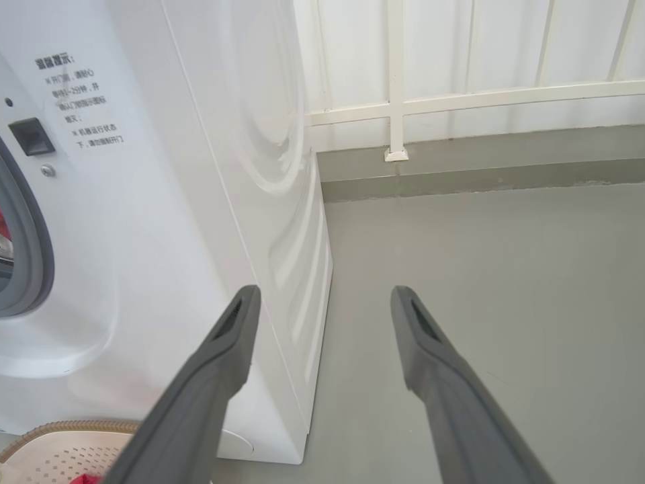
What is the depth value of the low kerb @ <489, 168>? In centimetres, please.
Roughly 99.9 cm.

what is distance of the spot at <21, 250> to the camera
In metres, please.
Roughly 0.264 m.

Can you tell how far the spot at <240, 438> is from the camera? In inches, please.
Roughly 15.4 in.

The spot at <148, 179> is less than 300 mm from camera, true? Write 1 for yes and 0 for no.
1

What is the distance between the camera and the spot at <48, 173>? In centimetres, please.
Roughly 22.0 cm.

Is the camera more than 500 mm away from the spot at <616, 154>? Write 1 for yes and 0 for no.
1

